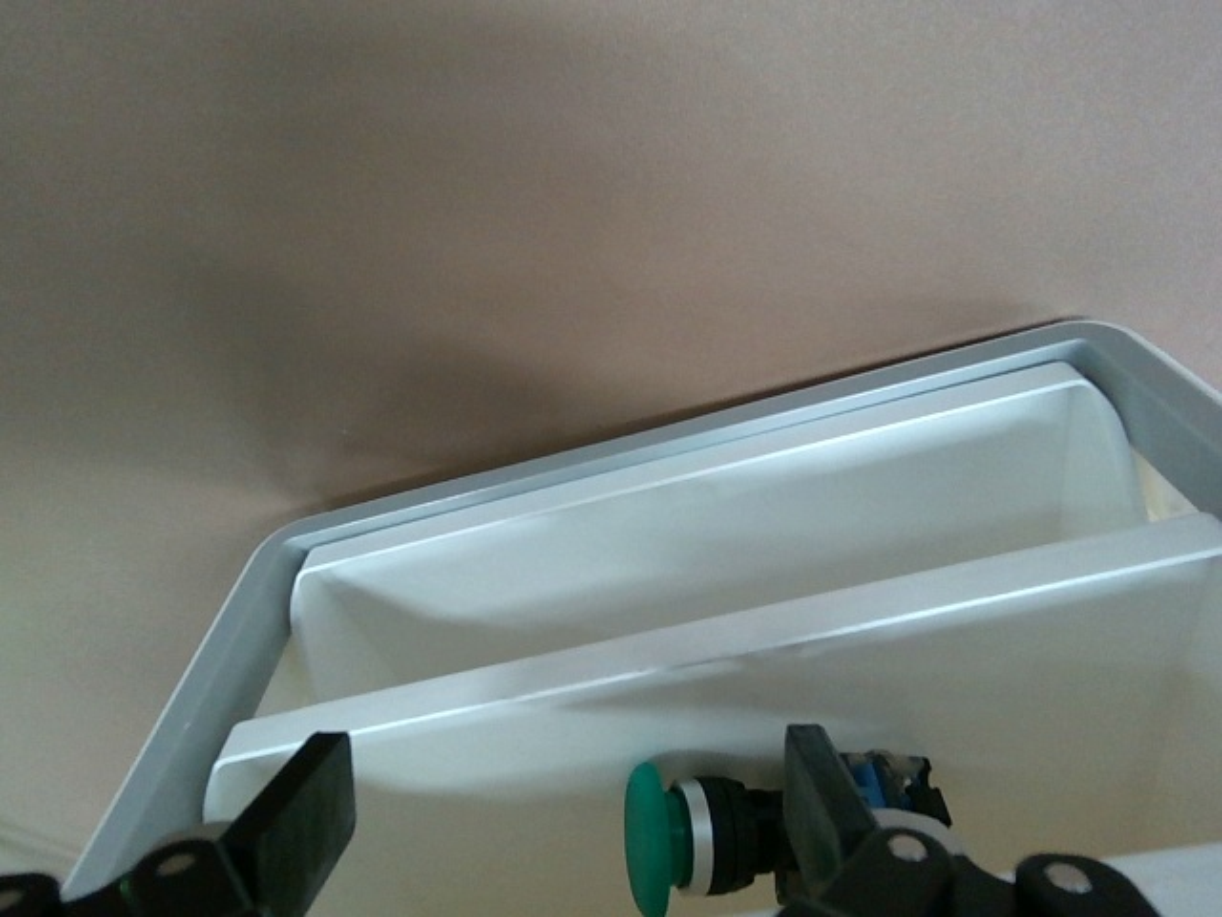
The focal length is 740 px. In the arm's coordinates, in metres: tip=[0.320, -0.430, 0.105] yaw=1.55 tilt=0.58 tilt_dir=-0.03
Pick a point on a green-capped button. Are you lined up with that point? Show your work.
Green-capped button: at (669, 830)
Going straight down, the gripper lands at: (574, 667)
Offset right in the image ≈ 0.023 m
Offset up in the image ≈ -0.038 m
Image right, in the arm's axes = (cos(yaw), sin(yaw)) = (cos(1.55), sin(1.55)) = (0.021, 1.000)
Image up, in the arm's axes = (-sin(yaw), cos(yaw)) = (-1.000, 0.021)
Move = offset right · image right + offset up · image up = 0.023 · (0.021, 1.000) + (-0.038) · (-1.000, 0.021) = (0.038, 0.022) m
New position = tip + move = (0.320, -0.430) + (0.038, 0.022) = (0.358, -0.408) m
Length of the move = √(0.038² + 0.022²) = 0.044 m
Lined up (within 0.02 m)? 0.044 ≥ 0.02, so no
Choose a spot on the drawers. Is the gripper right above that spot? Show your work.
Drawers: at (564, 822)
Going straight down, the gripper lands at: (574, 667)
Offset right in the image ≈ -0.006 m
Offset up in the image ≈ -0.062 m
Image right, in the arm's axes = (cos(yaw), sin(yaw)) = (cos(1.55), sin(1.55)) = (0.021, 1.000)
Image up, in the arm's axes = (-sin(yaw), cos(yaw)) = (-1.000, 0.021)
Move = offset right · image right + offset up · image up = -0.006 · (0.021, 1.000) + (-0.062) · (-1.000, 0.021) = (0.062, -0.007) m
New position = tip + move = (0.320, -0.430) + (0.062, -0.007) = (0.382, -0.437) m
Length of the move = √(0.062² + (-0.007)²) = 0.062 m
Lined up (within 0.02 m)? 0.062 ≥ 0.02, so no
